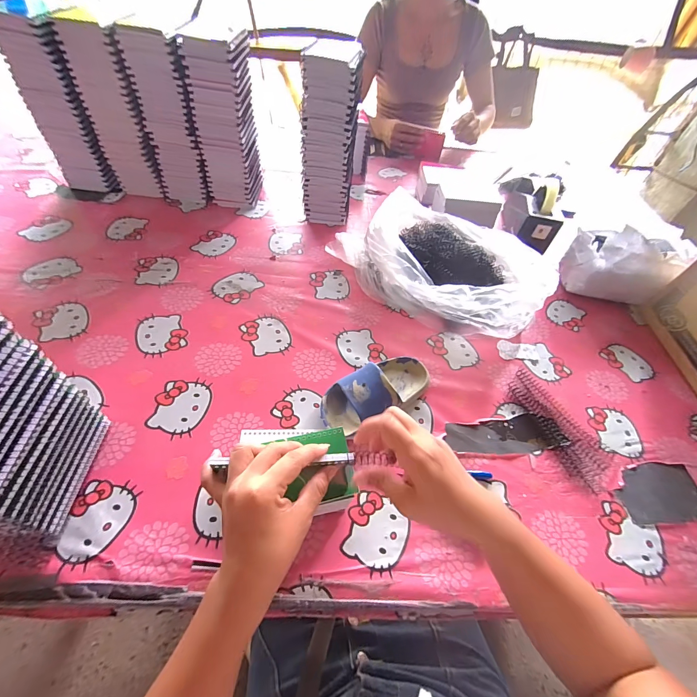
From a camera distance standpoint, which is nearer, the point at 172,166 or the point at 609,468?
the point at 609,468

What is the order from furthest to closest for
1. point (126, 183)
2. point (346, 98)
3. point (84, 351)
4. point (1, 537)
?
point (126, 183), point (346, 98), point (84, 351), point (1, 537)

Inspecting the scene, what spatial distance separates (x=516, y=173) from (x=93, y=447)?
48.73 inches

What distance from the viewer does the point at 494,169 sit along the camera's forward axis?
1.046 m

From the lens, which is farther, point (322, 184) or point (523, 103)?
point (523, 103)

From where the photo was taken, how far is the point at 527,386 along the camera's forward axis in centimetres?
52.5

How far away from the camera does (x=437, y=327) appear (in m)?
0.589

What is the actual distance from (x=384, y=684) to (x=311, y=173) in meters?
0.807

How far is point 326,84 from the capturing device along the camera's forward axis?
58.2 centimetres

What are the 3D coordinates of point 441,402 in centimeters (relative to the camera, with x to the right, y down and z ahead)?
(14.2, 8.3, 50.0)

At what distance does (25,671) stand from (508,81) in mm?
2605

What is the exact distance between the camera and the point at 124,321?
0.538 meters

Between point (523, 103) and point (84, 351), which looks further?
point (523, 103)

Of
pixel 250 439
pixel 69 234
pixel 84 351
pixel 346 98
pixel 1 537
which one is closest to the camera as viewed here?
pixel 1 537

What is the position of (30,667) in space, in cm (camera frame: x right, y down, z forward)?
(-85.6, 86.0, 87.9)

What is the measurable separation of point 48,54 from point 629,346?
45.29 inches

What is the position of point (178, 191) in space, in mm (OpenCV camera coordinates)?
(-381, -353, 751)

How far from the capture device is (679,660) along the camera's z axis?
100.0 cm

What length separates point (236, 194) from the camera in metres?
0.751

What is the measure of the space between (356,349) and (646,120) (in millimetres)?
2100

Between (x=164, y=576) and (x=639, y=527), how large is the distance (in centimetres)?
56.6

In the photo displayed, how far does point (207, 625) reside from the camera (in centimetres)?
23.5

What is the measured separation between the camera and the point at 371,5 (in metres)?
1.058
